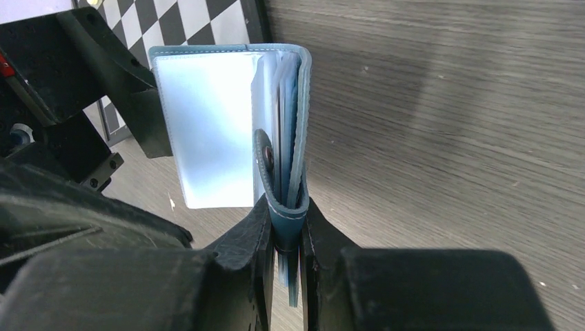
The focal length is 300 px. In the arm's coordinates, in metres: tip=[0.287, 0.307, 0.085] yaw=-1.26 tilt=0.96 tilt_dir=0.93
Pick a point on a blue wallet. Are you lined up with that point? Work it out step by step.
Blue wallet: at (234, 86)
Spot straight below the gripper: (355, 179)
Gap right in the picture ≈ -0.033 m
Gap up in the picture ≈ 0.058 m
Picture right, in the arm's axes = (cos(yaw), sin(yaw)) = (cos(-1.26), sin(-1.26)) = (0.306, -0.952)
Picture up, in the arm's axes = (-sin(yaw), cos(yaw)) = (0.952, 0.306)
Move = gap right * picture right + gap up * picture up = -0.033 * (0.306, -0.952) + 0.058 * (0.952, 0.306) = (0.045, 0.049) m
New position = tip + move = (0.287, 0.307) + (0.045, 0.049) = (0.332, 0.356) m
Length of the move = sqrt(0.045^2 + 0.049^2) = 0.067 m
Lined up (within 0.02 m)? 0.067 >= 0.02, so no
